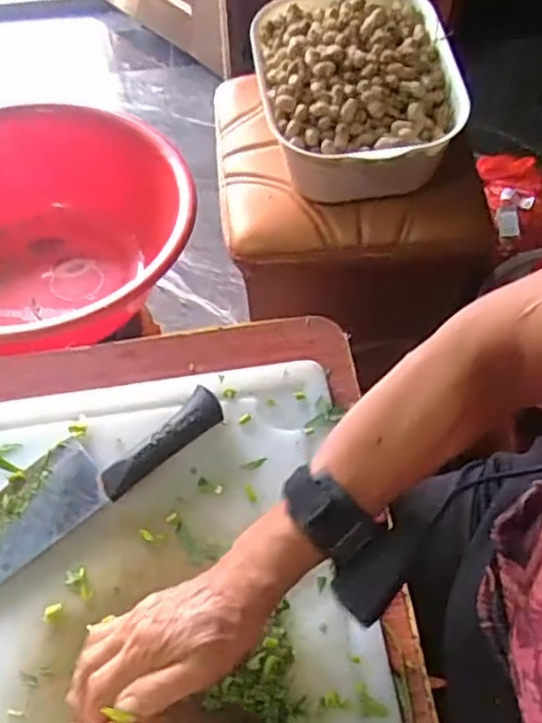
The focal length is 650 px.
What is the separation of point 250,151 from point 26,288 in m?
0.432

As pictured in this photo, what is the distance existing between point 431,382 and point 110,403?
0.283 meters

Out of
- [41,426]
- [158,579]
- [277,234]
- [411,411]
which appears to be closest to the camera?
[411,411]

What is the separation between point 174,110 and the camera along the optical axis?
1953mm

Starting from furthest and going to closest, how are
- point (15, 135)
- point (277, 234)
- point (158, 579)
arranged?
point (277, 234), point (15, 135), point (158, 579)

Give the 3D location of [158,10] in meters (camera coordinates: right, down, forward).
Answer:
(-0.359, -1.107, 2.115)

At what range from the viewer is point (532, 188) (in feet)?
4.613

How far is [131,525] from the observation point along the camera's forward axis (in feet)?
1.625

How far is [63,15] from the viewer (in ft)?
7.409

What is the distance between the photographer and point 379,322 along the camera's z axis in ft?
3.226

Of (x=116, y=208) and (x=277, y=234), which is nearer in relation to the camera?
(x=116, y=208)

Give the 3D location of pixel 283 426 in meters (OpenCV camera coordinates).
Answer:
(0.010, 0.056, 0.549)

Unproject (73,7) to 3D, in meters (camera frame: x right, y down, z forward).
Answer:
(-0.684, -1.217, 2.299)

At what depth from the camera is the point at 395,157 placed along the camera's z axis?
2.678 feet

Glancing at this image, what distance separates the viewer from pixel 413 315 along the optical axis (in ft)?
3.218

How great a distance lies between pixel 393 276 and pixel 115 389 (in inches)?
20.10

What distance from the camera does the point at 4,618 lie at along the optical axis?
0.458 metres

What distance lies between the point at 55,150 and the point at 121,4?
66.13 inches

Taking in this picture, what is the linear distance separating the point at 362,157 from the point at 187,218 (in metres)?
0.238

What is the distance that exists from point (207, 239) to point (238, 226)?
0.479 m

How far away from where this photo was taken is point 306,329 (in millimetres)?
616

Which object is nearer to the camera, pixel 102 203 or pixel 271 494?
pixel 271 494

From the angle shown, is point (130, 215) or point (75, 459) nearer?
point (75, 459)
